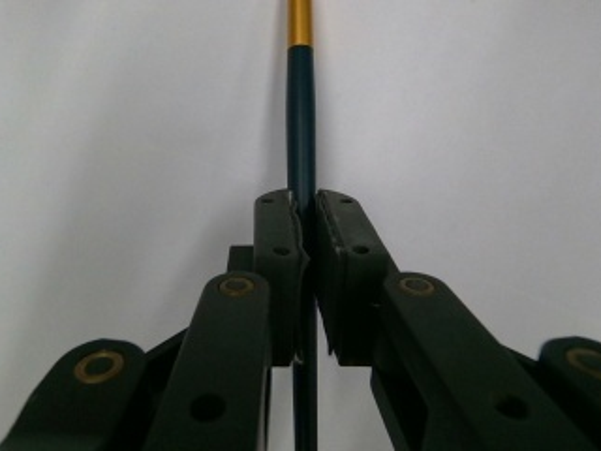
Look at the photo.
Comparing the dark pencil located at x=301, y=123 with point x=410, y=297, the nearer to the camera is point x=410, y=297.
From the viewpoint of this photo, point x=472, y=44 is 131 millimetres away.
The distance between the lens and point x=558, y=87 is 133 millimetres.
The z-distance from the camera to point x=173, y=331 is 118 millimetres.
